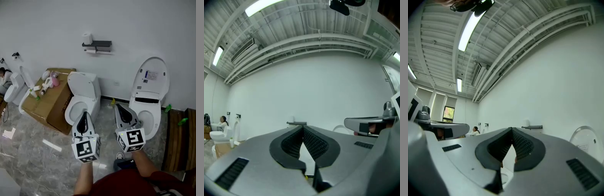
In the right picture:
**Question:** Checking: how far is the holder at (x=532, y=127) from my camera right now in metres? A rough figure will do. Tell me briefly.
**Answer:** It's 0.8 m away.

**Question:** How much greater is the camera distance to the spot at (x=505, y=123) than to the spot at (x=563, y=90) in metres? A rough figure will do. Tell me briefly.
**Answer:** Depth difference is 0.8 m.

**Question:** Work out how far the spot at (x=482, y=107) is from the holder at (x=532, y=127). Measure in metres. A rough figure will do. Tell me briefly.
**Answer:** Somewhere around 3.3 m.

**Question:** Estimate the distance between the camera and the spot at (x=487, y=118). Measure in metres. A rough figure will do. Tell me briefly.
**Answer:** Approximately 2.5 m.

